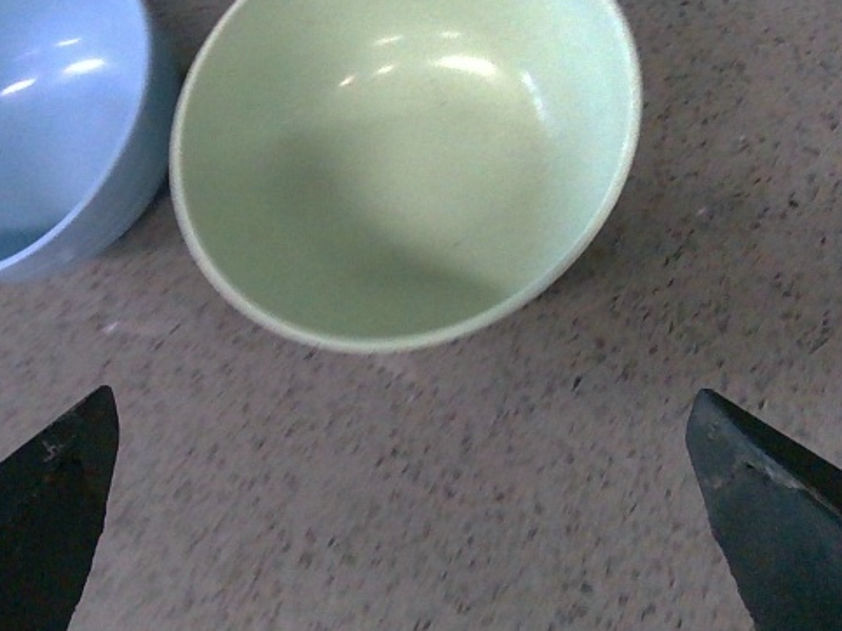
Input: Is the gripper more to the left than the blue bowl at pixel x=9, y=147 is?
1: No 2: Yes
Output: 1
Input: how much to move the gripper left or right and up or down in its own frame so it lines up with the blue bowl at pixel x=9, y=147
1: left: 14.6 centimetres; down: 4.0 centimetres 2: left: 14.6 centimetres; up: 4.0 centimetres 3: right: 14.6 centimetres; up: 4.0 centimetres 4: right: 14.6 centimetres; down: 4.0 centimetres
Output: 1
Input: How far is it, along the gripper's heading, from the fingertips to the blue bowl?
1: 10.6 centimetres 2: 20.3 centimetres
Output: 2
